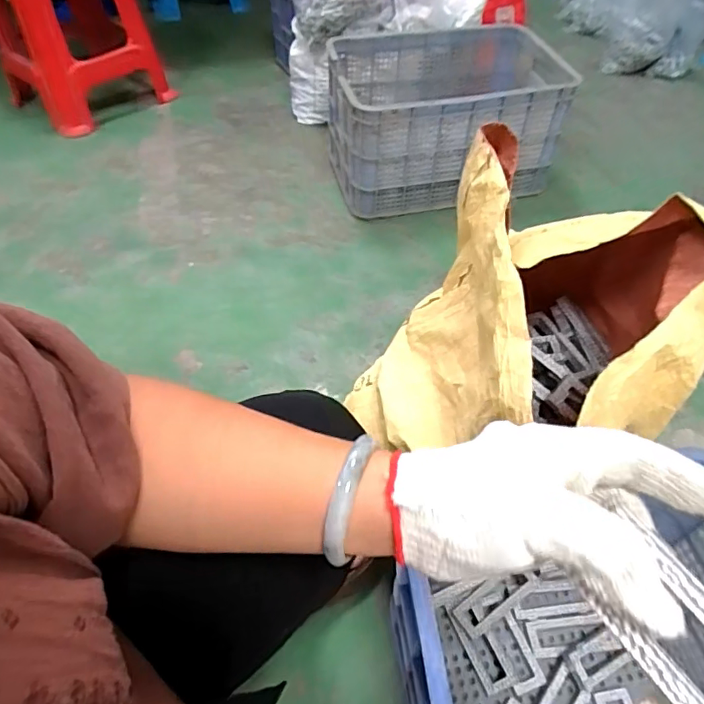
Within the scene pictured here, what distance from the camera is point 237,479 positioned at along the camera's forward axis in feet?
0.892

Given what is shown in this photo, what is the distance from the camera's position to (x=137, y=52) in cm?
154.0

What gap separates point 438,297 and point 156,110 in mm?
1374

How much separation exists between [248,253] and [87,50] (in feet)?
3.168

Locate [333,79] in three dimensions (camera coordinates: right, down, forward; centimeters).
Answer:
(-4.2, -61.9, 119.1)

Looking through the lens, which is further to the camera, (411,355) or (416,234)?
(416,234)

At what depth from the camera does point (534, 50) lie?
130.8cm

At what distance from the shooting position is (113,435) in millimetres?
255

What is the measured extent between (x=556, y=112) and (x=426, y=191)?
330 mm

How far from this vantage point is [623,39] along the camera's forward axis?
1826 mm

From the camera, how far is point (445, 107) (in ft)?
3.542

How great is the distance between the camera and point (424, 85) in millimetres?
1384

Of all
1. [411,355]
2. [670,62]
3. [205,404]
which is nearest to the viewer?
[205,404]

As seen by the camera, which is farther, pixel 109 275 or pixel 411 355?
pixel 109 275

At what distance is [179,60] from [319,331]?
1.442m

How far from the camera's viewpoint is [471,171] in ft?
1.575

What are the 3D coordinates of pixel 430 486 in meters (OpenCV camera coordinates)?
(0.036, 0.062, 0.242)

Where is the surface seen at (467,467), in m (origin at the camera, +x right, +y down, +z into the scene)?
(0.054, 0.054, 0.246)

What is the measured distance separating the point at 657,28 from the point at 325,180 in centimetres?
139.2

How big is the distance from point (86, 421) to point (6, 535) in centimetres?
7.7

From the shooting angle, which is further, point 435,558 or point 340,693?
point 340,693

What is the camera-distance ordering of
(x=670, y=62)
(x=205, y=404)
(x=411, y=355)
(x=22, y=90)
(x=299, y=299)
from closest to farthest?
(x=205, y=404), (x=411, y=355), (x=299, y=299), (x=22, y=90), (x=670, y=62)

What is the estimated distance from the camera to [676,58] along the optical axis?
1.789 meters
